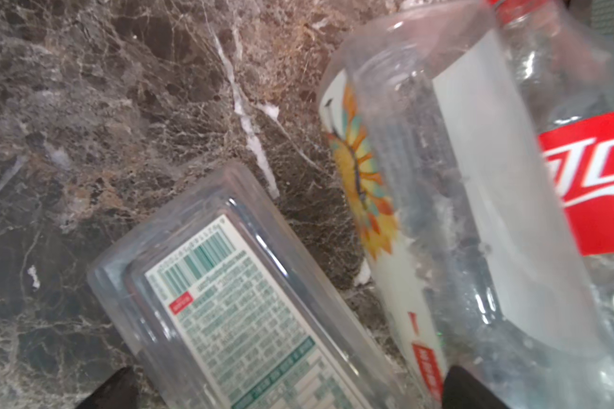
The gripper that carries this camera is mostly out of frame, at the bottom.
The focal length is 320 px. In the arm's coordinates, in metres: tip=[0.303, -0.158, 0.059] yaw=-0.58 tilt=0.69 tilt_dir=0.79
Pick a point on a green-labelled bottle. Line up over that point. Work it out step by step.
Green-labelled bottle: pixel (259, 345)
Spot straight below the gripper: (283, 386)
Offset right in the picture ≈ -0.009 m
Offset up in the picture ≈ 0.013 m
Picture right, in the arm's axes = (cos(yaw), sin(yaw)) = (cos(-0.58), sin(-0.58)) = (0.836, -0.548)
Picture up, in the arm's axes = (-sin(yaw), cos(yaw)) = (0.548, 0.836)
Move = offset right · picture right + offset up · picture up = -0.009 · (0.836, -0.548) + 0.013 · (0.548, 0.836) = (0.000, 0.016) m
Goal = tip + move = (0.303, -0.158) + (0.000, 0.016) = (0.303, -0.142) m
Distance to move = √(0.000² + 0.016²) = 0.016 m
Lined up already (within 0.02 m)? 0.016 < 0.02, so yes
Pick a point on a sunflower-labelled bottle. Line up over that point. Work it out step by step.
Sunflower-labelled bottle: pixel (372, 203)
Spot straight below the gripper: (283, 386)
Offset right in the picture ≈ 0.026 m
Offset up in the picture ≈ 0.050 m
Picture right, in the arm's axes = (cos(yaw), sin(yaw)) = (cos(-0.58), sin(-0.58)) = (0.836, -0.548)
Picture up, in the arm's axes = (-sin(yaw), cos(yaw)) = (0.548, 0.836)
Move = offset right · picture right + offset up · picture up = 0.026 · (0.836, -0.548) + 0.050 · (0.548, 0.836) = (0.049, 0.028) m
Goal = tip + move = (0.303, -0.158) + (0.049, 0.028) = (0.352, -0.130) m
Distance to move = √(0.049² + 0.028²) = 0.056 m
Lined up already (within 0.02 m)? 0.056 ≥ 0.02, so no
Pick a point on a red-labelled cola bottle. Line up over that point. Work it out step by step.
Red-labelled cola bottle: pixel (608, 174)
Spot straight below the gripper: (283, 386)
Offset right in the picture ≈ 0.112 m
Offset up in the picture ≈ 0.061 m
Picture right, in the arm's axes = (cos(yaw), sin(yaw)) = (cos(-0.58), sin(-0.58)) = (0.836, -0.548)
Picture up, in the arm's axes = (-sin(yaw), cos(yaw)) = (0.548, 0.836)
Move = offset right · picture right + offset up · picture up = 0.112 · (0.836, -0.548) + 0.061 · (0.548, 0.836) = (0.127, -0.010) m
Goal = tip + move = (0.303, -0.158) + (0.127, -0.010) = (0.430, -0.168) m
Distance to move = √(0.127² + (-0.010)²) = 0.127 m
Lined up already (within 0.02 m)? 0.127 ≥ 0.02, so no
